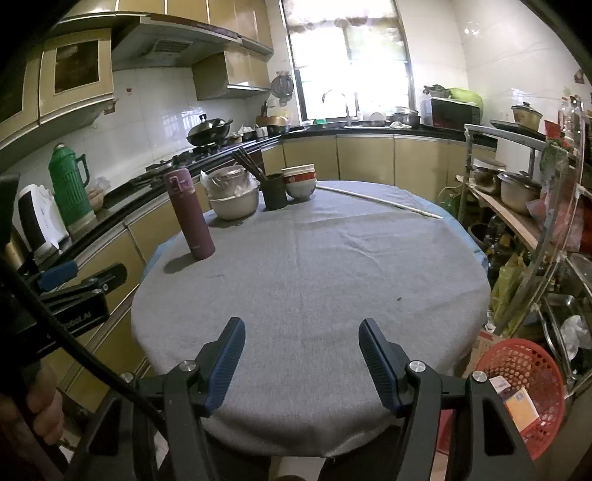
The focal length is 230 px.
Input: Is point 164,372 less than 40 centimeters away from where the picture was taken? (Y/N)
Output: Y
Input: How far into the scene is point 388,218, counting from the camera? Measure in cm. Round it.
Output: 57
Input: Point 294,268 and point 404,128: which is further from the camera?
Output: point 404,128
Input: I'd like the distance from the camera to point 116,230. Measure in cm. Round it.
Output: 55
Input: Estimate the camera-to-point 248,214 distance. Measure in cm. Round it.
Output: 71
